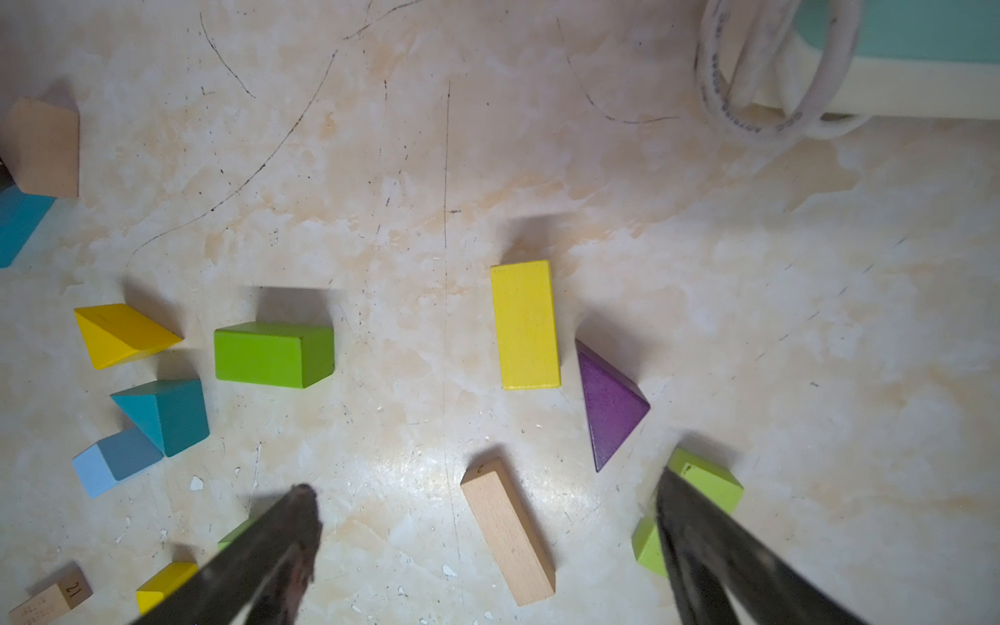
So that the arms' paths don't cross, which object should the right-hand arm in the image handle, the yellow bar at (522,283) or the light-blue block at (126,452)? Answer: The yellow bar.
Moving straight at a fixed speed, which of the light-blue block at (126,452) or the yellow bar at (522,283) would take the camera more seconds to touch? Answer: The light-blue block.
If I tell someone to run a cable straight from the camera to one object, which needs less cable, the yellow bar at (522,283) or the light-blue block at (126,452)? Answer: The yellow bar.
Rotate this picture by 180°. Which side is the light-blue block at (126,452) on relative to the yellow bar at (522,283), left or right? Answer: Right.
